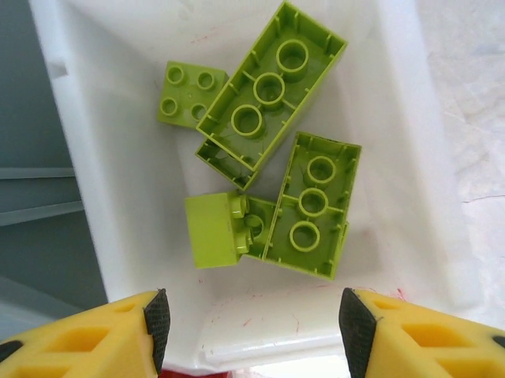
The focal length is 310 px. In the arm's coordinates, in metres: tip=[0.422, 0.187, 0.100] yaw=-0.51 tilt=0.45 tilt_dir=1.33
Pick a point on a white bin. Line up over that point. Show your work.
White bin: at (411, 157)
Spot straight below the gripper: (265, 267)
Error right in the image ≈ 0.048 m
Error up in the image ≈ 0.044 m
Image right, in the arm's axes = (cos(yaw), sin(yaw)) = (cos(-0.51), sin(-0.51)) = (0.873, -0.488)
Image up, in the arm's axes = (-sin(yaw), cos(yaw)) = (0.488, 0.873)
Move = error right * image right + error up * image up = 0.048 * (0.873, -0.488) + 0.044 * (0.488, 0.873) = (0.063, 0.015) m
New position = tip + move = (0.422, 0.187) + (0.063, 0.015) = (0.485, 0.202) m
Length of the move = sqrt(0.063^2 + 0.015^2) = 0.065 m
Lined up already (within 0.02 m)? 0.065 >= 0.02, so no
